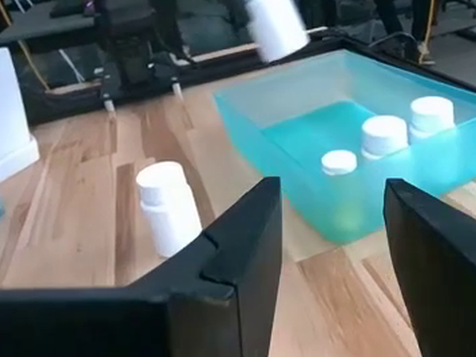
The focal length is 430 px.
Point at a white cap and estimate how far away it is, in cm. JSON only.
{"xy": [338, 161], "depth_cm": 33.2}
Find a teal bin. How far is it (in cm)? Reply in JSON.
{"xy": [297, 111], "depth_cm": 57.1}
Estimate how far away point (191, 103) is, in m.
0.668
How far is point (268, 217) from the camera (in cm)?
8.3
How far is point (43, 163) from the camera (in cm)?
54.9
